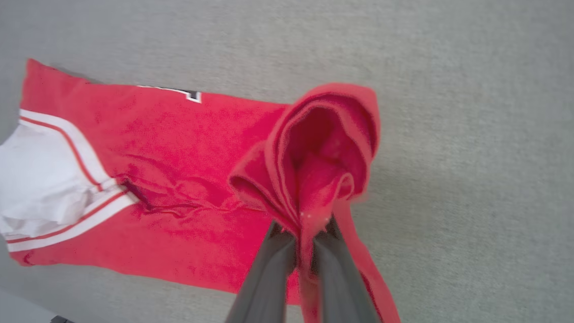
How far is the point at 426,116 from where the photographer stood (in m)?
0.179

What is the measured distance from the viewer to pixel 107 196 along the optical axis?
0.216 meters

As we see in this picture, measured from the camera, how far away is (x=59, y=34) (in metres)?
0.273

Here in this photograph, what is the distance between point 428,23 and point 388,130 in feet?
0.307

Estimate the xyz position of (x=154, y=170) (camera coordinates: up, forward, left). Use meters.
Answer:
(-0.008, 0.212, 0.109)

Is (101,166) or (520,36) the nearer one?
(520,36)

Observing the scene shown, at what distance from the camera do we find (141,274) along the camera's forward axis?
0.216 m

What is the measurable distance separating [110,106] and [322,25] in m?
0.198

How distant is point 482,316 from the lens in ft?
0.519

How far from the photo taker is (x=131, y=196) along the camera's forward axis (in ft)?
0.705

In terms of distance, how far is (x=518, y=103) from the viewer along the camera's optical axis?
0.551 feet

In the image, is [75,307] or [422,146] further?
[75,307]

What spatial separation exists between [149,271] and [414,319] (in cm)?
20.6

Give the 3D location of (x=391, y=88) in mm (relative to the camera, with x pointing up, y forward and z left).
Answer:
(55, 187, -79)

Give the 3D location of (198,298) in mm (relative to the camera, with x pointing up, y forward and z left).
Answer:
(-111, 209, 71)

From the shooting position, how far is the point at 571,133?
0.159 m

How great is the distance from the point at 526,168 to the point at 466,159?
0.132 feet

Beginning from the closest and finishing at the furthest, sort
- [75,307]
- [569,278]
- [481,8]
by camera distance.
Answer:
[569,278] < [481,8] < [75,307]

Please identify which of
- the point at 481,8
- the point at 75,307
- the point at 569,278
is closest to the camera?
the point at 569,278

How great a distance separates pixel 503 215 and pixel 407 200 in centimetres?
6.3

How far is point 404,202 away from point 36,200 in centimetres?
30.6

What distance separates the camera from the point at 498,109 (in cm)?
17.0

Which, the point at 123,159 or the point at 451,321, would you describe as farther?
the point at 123,159
